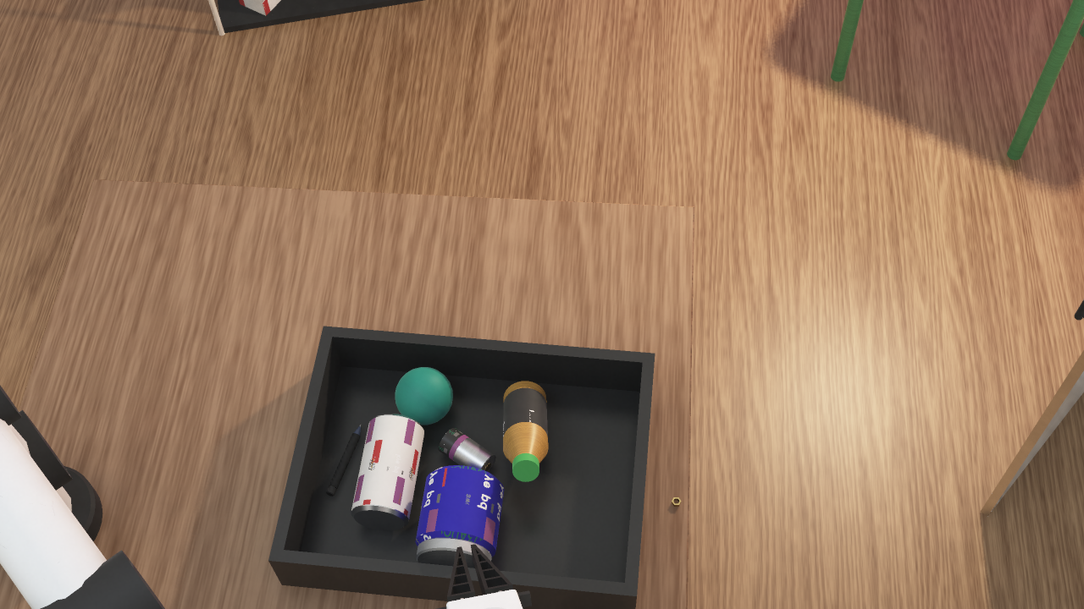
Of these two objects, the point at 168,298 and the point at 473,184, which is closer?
the point at 168,298

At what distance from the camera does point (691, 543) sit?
2.137 m

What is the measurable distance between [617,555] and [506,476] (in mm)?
163

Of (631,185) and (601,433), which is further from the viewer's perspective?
(631,185)

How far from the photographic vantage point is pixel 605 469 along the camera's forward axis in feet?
5.081

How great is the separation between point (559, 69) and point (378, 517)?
1.436 metres

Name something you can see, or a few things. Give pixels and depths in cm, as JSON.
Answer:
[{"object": "jar", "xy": [458, 514], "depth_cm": 142.6}, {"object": "battery", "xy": [466, 451], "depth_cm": 153.0}]

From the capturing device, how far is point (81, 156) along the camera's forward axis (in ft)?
8.549

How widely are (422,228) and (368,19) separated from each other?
1175 millimetres

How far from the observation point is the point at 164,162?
8.504ft

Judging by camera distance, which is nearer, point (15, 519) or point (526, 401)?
point (15, 519)

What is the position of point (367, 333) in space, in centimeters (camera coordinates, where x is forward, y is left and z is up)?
(157.3, 21.0, -3.5)

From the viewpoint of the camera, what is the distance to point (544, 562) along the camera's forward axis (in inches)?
58.58

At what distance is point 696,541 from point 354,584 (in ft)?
2.717

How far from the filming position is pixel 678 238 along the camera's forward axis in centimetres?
172.8

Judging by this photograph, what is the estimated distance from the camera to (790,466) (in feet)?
7.239

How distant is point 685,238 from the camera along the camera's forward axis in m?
1.728

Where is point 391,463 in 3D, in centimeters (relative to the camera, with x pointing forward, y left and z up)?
(148.8, 17.1, -18.1)
